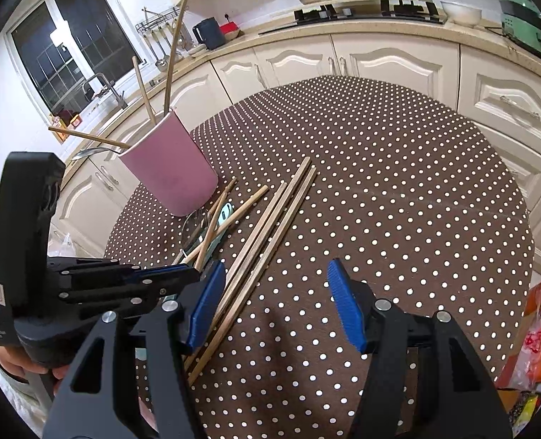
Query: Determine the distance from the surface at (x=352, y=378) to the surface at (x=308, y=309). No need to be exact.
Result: approx. 0.06 m
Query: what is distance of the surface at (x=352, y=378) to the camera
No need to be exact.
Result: approx. 0.10 m
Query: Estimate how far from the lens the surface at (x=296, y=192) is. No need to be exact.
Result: approx. 0.21 m
